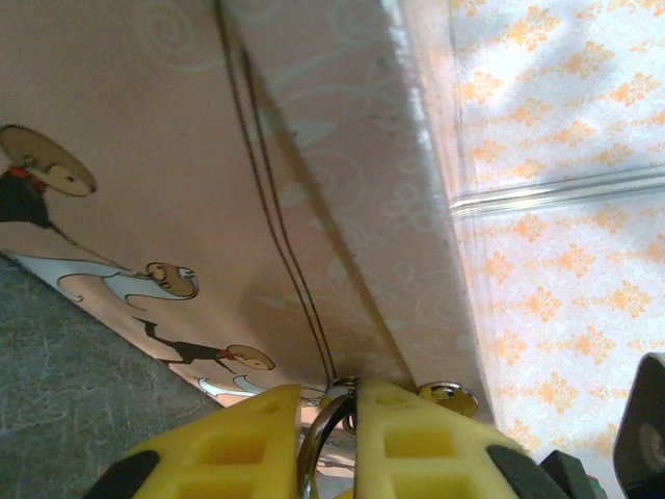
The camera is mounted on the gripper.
Has the shackle near <312, 447> got more than 30 mm of space between it and the camera?
Answer: Yes
How far does the camera sit from pixel <629, 193>, in mm?
Answer: 687 mm
Need depth of pixel <505, 201> from the camera. In mm, please.
Answer: 757 mm
Looking at this photo, what's the depth of pixel <622, 256>, in mm?
Answer: 663 mm
Range to pixel <561, 238>, in mm?
Answer: 712 mm
what is distance of pixel <407, 327> to the camera
In mm, please.
Answer: 71 mm
Straight-line distance, the shackle near <312, 447> to pixel <622, 256>, in mm?
Answer: 762 mm
